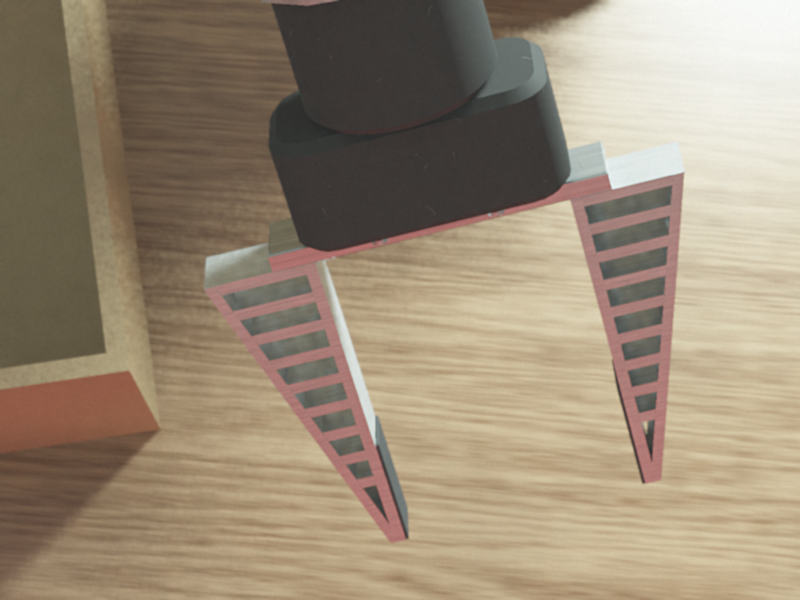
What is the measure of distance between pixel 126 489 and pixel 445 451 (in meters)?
0.133

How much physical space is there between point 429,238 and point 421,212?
14.83 inches

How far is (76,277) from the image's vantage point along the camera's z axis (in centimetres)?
111.2

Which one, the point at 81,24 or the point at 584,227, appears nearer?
the point at 584,227

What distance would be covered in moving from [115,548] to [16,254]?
0.132 meters

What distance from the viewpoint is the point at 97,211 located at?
997mm

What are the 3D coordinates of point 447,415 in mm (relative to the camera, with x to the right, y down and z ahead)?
(20, 48, 1100)

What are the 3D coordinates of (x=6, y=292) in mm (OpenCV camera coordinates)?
(-165, -3, 1111)

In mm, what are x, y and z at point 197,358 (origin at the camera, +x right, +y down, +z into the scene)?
(-85, 24, 1106)

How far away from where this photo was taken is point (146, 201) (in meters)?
1.122

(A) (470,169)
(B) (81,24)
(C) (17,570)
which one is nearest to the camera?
(A) (470,169)

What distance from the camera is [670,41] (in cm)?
113.6

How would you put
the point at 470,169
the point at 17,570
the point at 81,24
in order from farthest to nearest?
the point at 17,570 > the point at 81,24 > the point at 470,169

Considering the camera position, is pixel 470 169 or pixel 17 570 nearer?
pixel 470 169

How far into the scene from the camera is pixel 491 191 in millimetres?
738

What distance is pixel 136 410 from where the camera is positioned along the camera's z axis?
3.463ft

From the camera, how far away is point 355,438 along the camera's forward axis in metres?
0.801

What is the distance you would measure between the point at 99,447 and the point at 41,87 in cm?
15.8

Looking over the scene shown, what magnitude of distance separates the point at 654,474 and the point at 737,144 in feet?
1.157

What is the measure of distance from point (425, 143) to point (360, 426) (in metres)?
0.102

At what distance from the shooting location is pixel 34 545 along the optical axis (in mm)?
1089

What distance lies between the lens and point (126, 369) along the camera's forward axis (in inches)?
38.70
